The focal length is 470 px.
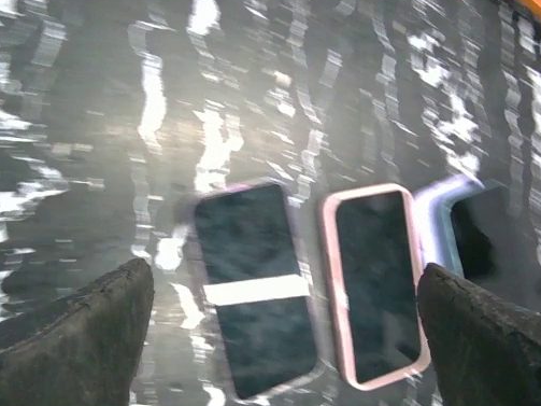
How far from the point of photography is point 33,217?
0.930 feet

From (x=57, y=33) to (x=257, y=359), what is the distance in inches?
9.73

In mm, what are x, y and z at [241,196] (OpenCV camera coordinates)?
(-19, -4, 323)

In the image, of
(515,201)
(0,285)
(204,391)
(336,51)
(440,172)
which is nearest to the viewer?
(0,285)

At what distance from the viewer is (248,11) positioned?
32.7cm

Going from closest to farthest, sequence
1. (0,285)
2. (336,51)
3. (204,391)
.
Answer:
(0,285), (204,391), (336,51)

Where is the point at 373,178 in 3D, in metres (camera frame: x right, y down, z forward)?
(0.082, -0.019, 0.364)

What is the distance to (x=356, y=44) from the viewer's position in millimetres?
357

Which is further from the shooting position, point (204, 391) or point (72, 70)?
point (204, 391)

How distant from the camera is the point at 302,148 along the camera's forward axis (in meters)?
0.343

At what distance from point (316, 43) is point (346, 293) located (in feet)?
0.612

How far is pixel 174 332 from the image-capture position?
313 millimetres

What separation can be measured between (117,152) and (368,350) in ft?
0.761

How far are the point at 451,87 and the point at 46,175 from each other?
0.316m

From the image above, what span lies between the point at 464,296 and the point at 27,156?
263mm

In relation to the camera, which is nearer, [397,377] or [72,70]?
[72,70]

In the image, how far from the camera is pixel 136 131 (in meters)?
0.303

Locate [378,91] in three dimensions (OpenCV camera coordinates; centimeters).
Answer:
(8.5, -8.8, 36.4)

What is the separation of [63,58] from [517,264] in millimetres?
405

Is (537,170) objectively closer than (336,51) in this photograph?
No

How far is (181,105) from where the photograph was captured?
31.3 cm

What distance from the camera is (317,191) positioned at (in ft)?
1.140

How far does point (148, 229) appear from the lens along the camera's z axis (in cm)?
30.7
